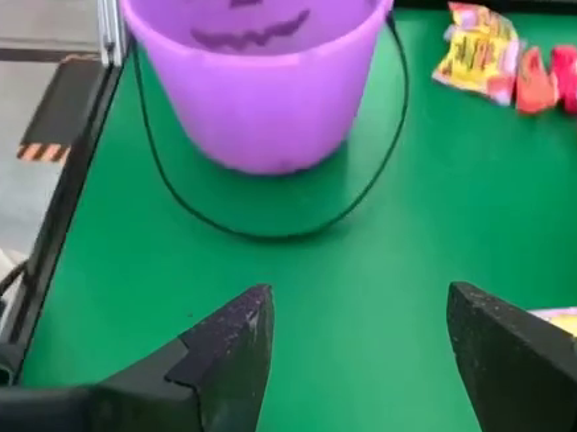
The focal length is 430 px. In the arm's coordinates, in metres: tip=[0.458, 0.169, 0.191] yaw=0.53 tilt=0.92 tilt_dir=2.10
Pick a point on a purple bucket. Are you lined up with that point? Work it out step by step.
Purple bucket: at (251, 79)
Going straight down, the gripper lands at: (335, 424)
Error right in the image ~ -0.047 m
Error up in the image ~ 0.156 m
Image right, in the arm's axes = (cos(yaw), sin(yaw)) = (cos(0.53), sin(0.53)) = (0.863, 0.506)
Image up, in the arm's axes = (-sin(yaw), cos(yaw)) = (-0.506, 0.863)
Move = error right * image right + error up * image up = -0.047 * (0.863, 0.506) + 0.156 * (-0.506, 0.863) = (-0.119, 0.111) m
New position = tip + move = (0.458, 0.169) + (-0.119, 0.111) = (0.339, 0.280) m
Length of the move = sqrt((-0.119)**2 + 0.111**2) = 0.163 m
Lined up (within 0.02 m)? 0.163 >= 0.02, so no
